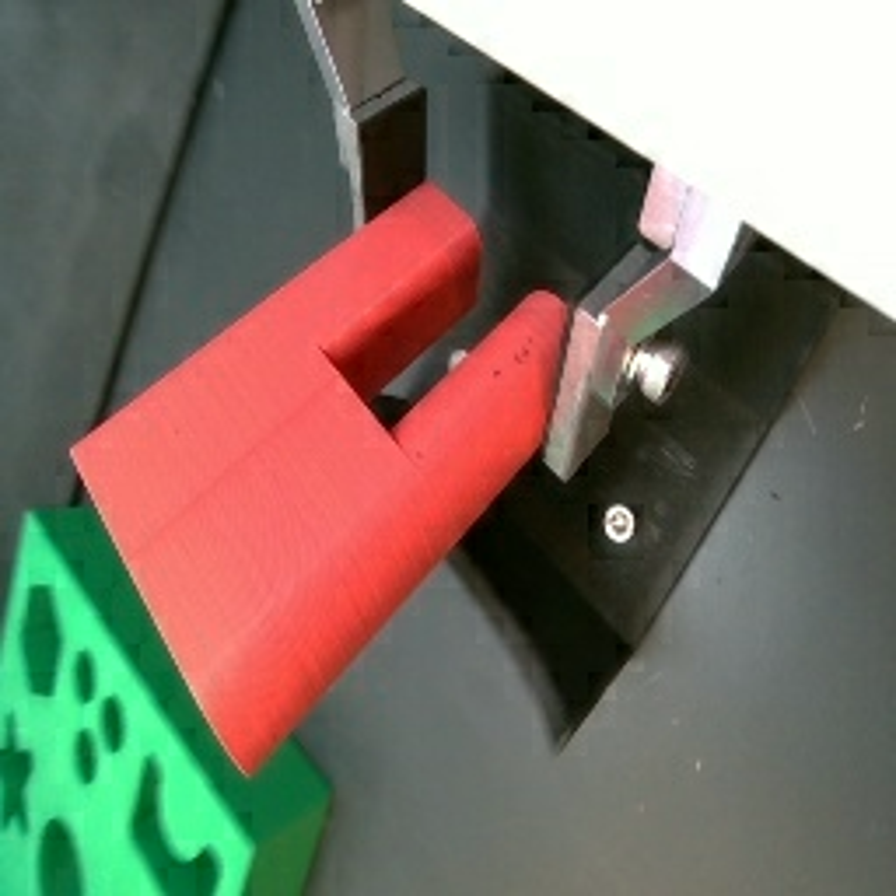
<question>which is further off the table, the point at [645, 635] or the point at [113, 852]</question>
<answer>point at [113, 852]</answer>
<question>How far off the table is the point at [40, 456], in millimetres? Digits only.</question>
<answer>24</answer>
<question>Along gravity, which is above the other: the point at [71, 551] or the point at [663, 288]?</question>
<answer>point at [663, 288]</answer>
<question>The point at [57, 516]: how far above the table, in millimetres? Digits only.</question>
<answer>35</answer>
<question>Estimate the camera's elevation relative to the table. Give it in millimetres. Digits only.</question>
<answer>203</answer>
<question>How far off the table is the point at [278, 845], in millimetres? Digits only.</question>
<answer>32</answer>
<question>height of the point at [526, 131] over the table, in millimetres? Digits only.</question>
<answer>31</answer>
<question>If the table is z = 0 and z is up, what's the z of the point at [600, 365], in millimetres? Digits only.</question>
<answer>84</answer>
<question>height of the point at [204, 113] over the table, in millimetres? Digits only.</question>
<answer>0</answer>
